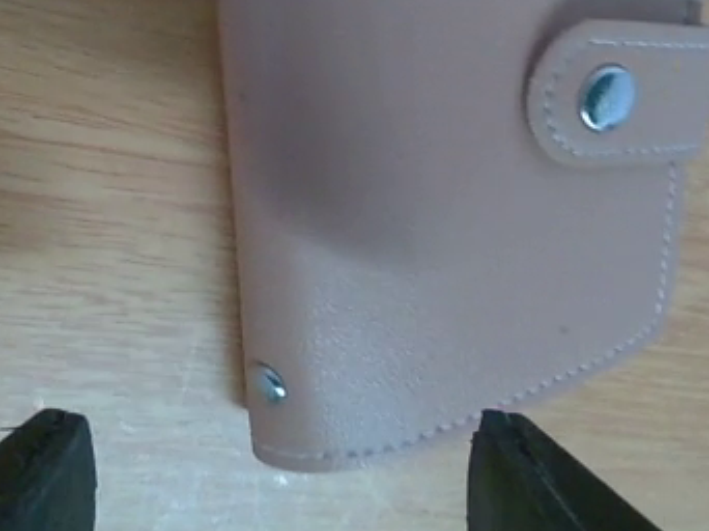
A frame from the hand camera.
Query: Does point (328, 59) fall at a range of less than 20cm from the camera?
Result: Yes.
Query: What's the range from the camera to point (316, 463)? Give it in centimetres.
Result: About 13.0cm.
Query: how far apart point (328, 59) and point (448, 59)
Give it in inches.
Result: About 0.7in.
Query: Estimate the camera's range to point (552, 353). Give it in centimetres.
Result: About 14.3cm.
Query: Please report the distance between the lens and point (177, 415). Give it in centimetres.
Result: About 13.4cm.
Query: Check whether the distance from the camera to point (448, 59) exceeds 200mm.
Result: No.
